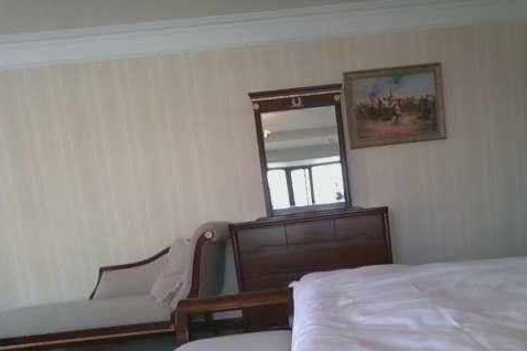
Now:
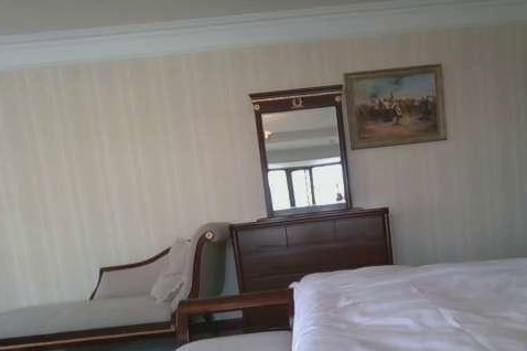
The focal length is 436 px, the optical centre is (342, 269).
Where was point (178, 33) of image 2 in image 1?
[177, 32]
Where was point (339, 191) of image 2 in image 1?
[338, 190]
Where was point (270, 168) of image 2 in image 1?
[270, 167]
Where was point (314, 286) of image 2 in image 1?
[314, 285]
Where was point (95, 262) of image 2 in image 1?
[94, 261]
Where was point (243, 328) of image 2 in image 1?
[242, 327]
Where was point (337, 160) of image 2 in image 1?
[337, 159]
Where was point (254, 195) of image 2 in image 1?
[253, 195]
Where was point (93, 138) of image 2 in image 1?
[92, 138]
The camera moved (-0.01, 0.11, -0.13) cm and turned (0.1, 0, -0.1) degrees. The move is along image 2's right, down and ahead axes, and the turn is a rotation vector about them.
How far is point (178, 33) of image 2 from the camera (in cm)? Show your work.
Match in image 1: (177, 32)
Lens distortion: small
With the camera's turn undone = (177, 32) rotated by (-0.1, 0, 0.1) degrees = (178, 33)
Parallax in x = 178 − 178 = 0 px, too small to triangulate
Depth ≈ 340.8 cm
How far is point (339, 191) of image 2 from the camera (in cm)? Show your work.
Match in image 1: (338, 190)
Lens distortion: small
With the camera's turn undone = (338, 190) rotated by (-0.1, 0, 0.1) degrees = (338, 191)
Parallax in x = 338 − 339 = -1 px, too small to triangulate
Depth ≈ 358.2 cm
